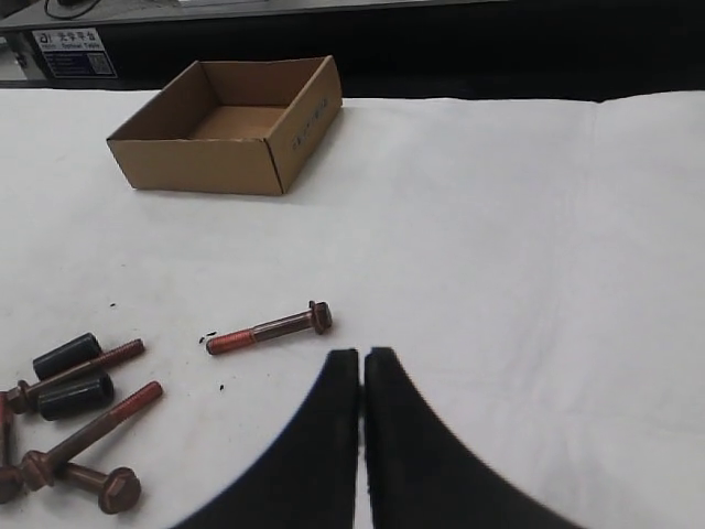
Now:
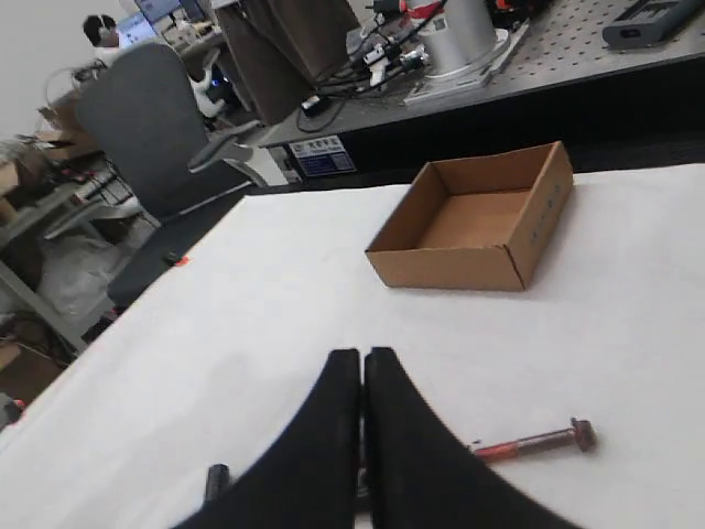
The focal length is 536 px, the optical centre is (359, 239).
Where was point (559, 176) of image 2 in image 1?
[327, 91]
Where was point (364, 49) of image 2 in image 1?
out of view
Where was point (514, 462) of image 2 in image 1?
[250, 350]
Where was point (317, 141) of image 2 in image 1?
[70, 33]
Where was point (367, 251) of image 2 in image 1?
[110, 140]
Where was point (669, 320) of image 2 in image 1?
[409, 221]
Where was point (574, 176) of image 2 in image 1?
[343, 100]
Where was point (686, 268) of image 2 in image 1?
[429, 179]
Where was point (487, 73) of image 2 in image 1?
out of view
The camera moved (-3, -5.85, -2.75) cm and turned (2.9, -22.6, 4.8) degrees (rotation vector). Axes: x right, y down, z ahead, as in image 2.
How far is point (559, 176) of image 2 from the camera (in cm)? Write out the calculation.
In image 1: (327, 91)
Lens distortion: small
Corrected for the turn = (327, 91) rotated by (-2.9, 22.6, -4.8) degrees = (532, 107)
Disparity in y = 107 − 176 = -69 px
Pixels from centre = 107 − 239 = -132 px
Depth = (focal length × move down − pixels from centre × move ahead) ÷ disparity = (536 × (-5.85) − (-132) × (-2.75)) ÷ (-69) = (-3135.6 − 363) ÷ (-69) = -3498.6 ÷ (-69) = 50.7 cm
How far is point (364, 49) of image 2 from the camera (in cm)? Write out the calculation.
In image 1: out of view, so can't triangulate
Depth by eye ≈ 87.9 cm
